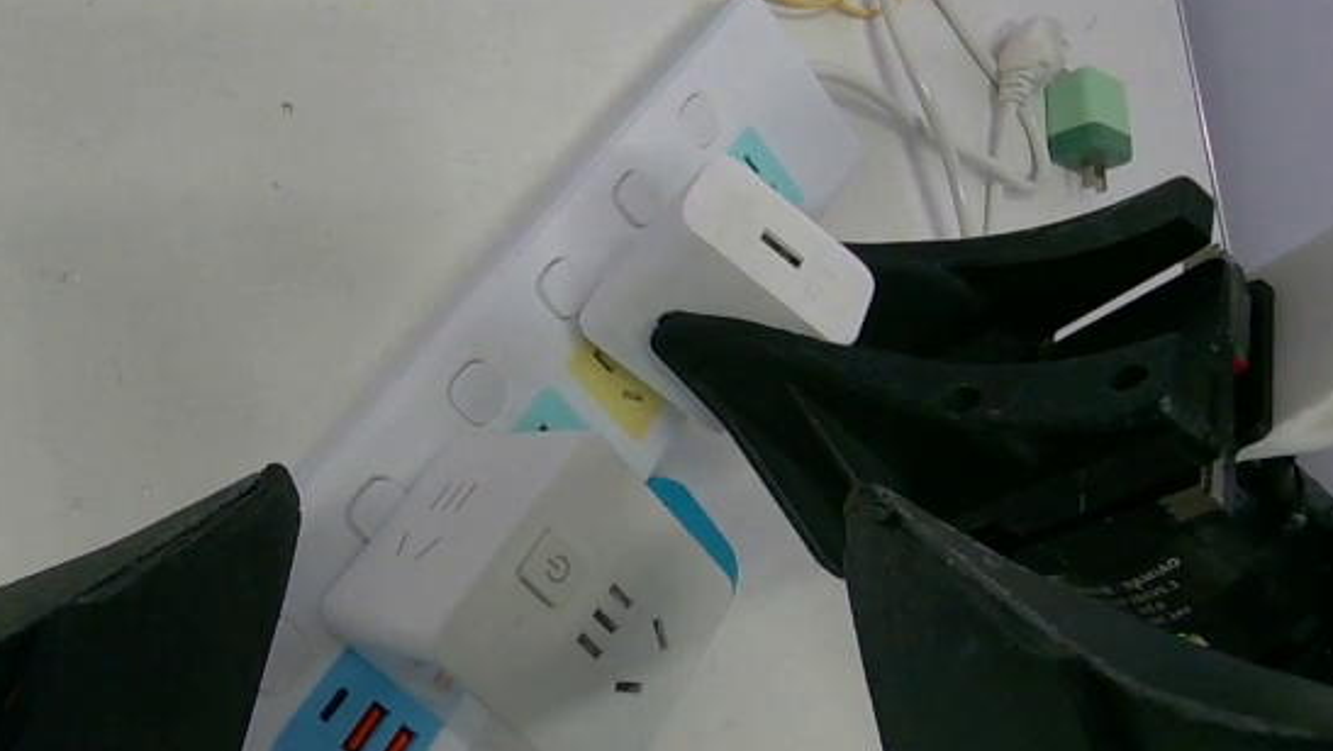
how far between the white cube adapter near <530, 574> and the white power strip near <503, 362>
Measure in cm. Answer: 8.5 cm
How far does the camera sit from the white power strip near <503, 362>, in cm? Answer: It's about 26.4 cm away.
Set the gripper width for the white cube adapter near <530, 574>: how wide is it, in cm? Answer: About 8.0 cm.
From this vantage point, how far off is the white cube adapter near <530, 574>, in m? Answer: About 0.193 m from the camera.
